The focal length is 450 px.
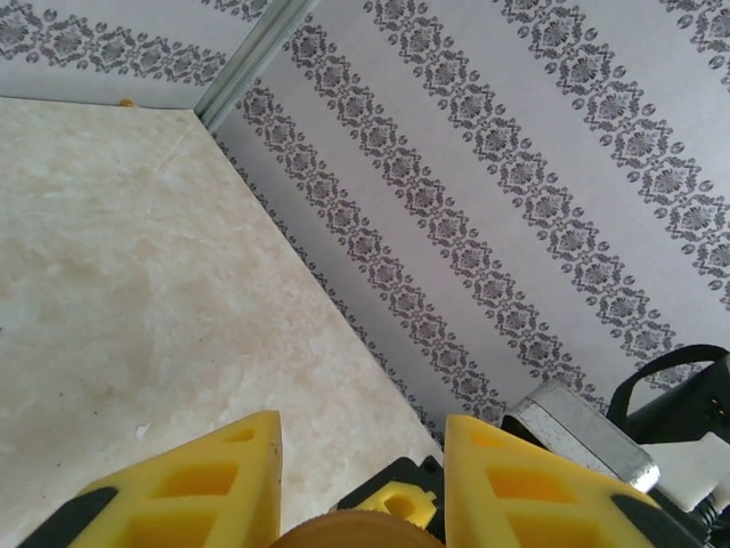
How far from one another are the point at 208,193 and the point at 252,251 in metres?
0.106

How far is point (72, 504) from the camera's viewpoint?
0.060m

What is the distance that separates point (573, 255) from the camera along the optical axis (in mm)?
634

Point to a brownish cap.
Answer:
(342,531)

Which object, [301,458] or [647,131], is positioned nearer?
[301,458]

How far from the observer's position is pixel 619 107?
56.2 cm

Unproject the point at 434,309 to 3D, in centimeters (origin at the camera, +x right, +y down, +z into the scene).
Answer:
(12.6, 5.3, 74.2)

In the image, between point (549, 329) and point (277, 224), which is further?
point (277, 224)

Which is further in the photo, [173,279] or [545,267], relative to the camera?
[545,267]

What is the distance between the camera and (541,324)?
68.0 cm

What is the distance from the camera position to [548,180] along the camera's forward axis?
619 millimetres

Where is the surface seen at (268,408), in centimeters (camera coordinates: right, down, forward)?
(-10.2, 15.0, 51.7)

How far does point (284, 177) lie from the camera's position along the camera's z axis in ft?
2.560

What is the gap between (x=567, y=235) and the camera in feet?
2.066

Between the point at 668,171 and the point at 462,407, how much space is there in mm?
466

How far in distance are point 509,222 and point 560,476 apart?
2.052ft

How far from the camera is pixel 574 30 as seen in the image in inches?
21.91

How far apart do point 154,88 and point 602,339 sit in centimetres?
75.9
